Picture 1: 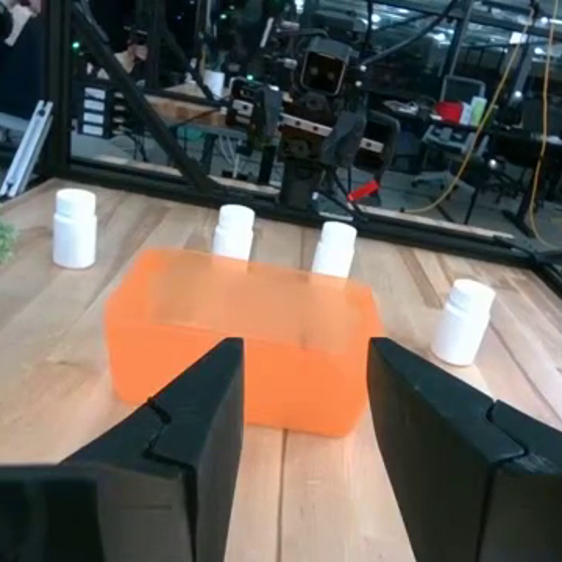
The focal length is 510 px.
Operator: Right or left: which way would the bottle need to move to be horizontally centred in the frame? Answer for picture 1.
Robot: right
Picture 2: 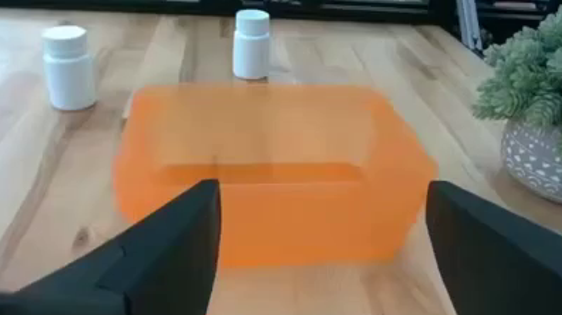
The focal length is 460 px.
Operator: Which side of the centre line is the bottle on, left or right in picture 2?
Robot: left
